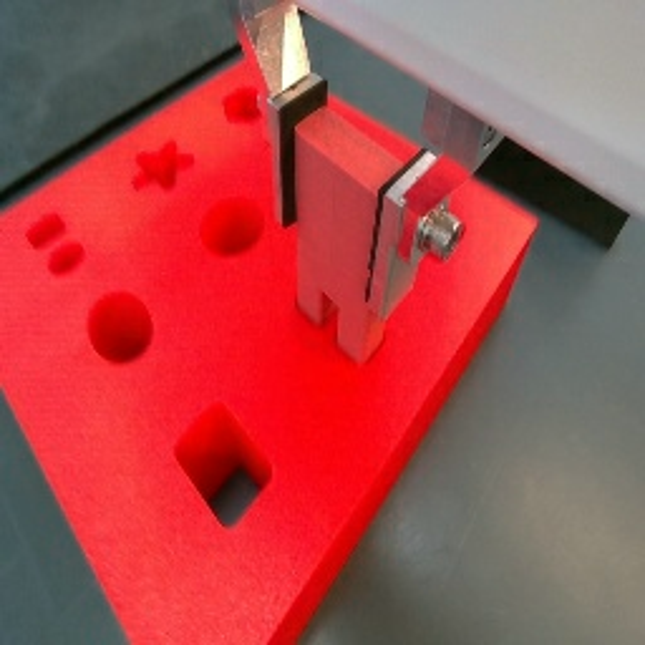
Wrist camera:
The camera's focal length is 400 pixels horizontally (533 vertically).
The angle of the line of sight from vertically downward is 38 deg.
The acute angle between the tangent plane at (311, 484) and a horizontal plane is 1 deg.
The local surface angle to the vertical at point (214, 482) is 2 deg.
